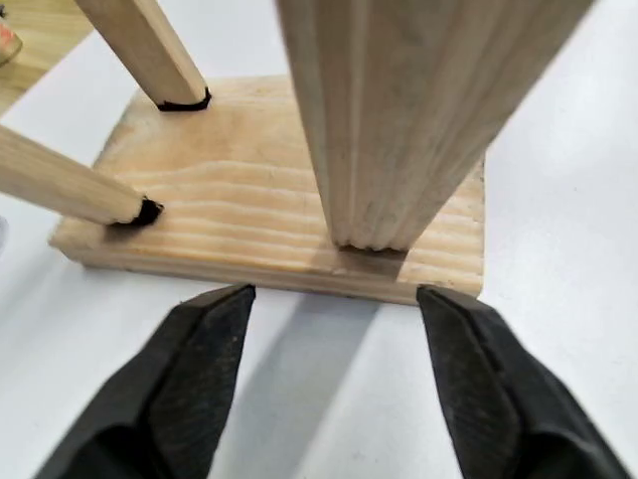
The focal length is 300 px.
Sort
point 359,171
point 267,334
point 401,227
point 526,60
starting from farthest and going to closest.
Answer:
point 267,334, point 401,227, point 359,171, point 526,60

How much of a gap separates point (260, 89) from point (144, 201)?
3.87 inches

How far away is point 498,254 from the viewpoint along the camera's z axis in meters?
0.144

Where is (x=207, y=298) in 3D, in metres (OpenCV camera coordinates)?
(-0.029, 0.016, 0.080)

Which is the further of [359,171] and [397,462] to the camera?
[397,462]

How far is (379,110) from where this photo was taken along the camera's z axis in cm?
5.6

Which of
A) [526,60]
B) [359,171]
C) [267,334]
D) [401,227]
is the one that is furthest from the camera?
[267,334]

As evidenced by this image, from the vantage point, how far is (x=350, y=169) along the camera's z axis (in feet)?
0.242

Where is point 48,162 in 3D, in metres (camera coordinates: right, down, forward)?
(-0.103, -0.029, 0.121)

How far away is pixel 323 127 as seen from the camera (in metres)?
0.065

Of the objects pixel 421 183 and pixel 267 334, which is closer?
pixel 421 183

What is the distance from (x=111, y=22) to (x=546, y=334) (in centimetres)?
25.0

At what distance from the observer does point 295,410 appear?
4.91 inches

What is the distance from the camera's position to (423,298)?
0.087 metres

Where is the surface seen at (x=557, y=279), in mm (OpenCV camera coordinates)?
(108, 18, 134)

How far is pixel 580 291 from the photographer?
13.0cm

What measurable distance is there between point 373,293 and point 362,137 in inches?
3.33

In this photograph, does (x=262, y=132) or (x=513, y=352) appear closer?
(x=513, y=352)

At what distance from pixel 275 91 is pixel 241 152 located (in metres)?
0.050

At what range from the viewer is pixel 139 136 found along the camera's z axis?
0.645ft

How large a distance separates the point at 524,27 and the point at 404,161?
2.9 cm

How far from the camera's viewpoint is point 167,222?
0.157 m
